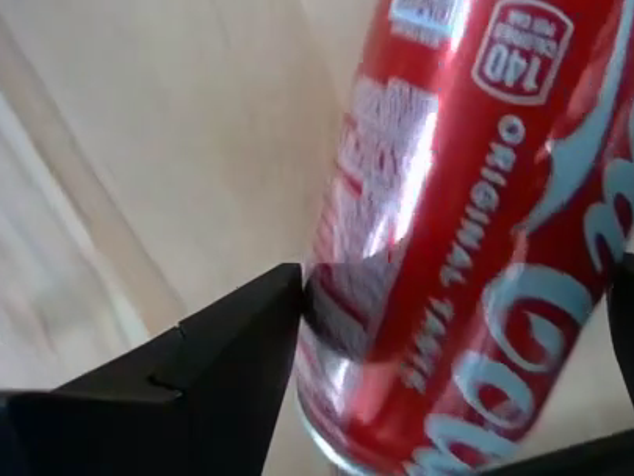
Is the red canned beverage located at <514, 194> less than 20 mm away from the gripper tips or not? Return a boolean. False
